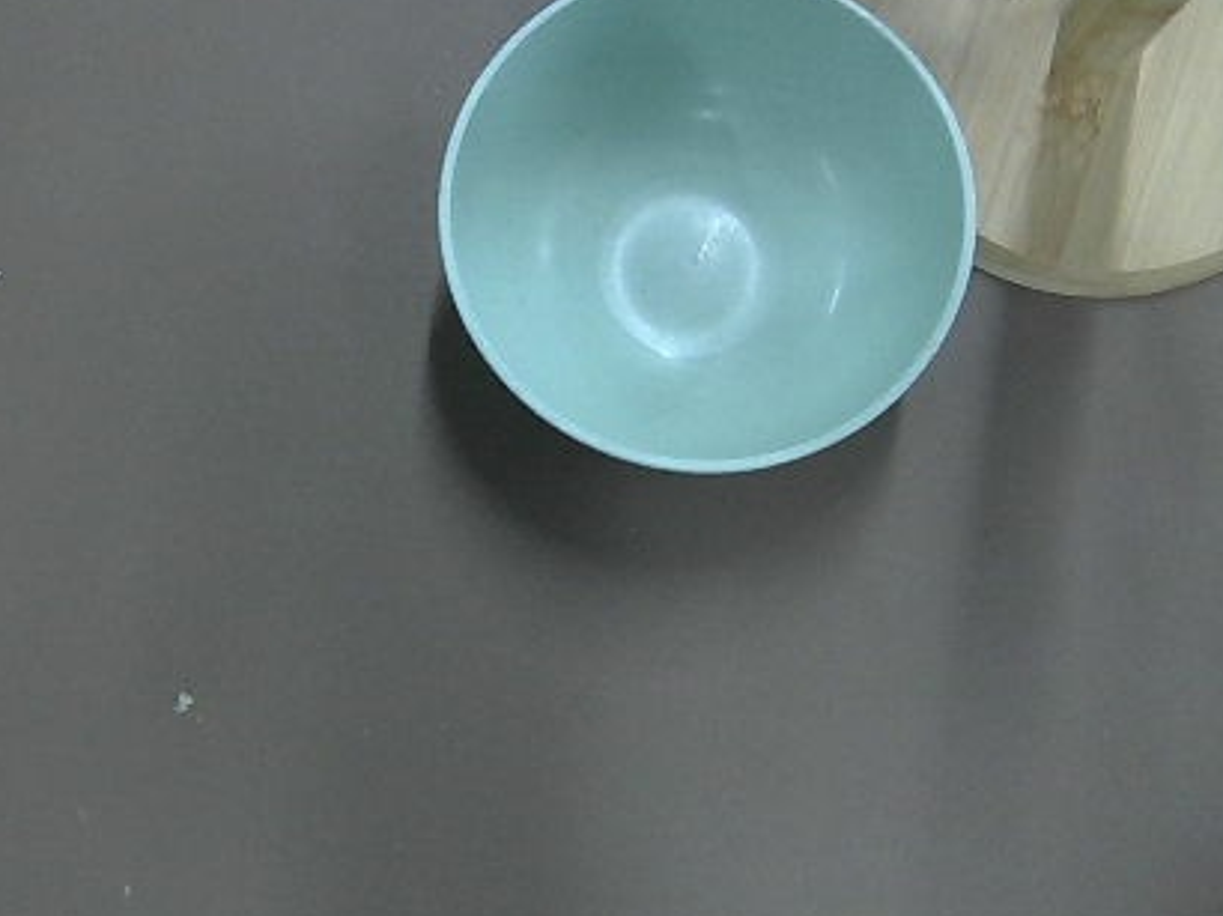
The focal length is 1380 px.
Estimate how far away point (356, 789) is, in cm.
38.3
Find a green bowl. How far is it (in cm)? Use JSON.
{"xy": [711, 171], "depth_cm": 39.6}
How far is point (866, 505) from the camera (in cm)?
39.1
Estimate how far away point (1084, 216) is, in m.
0.392
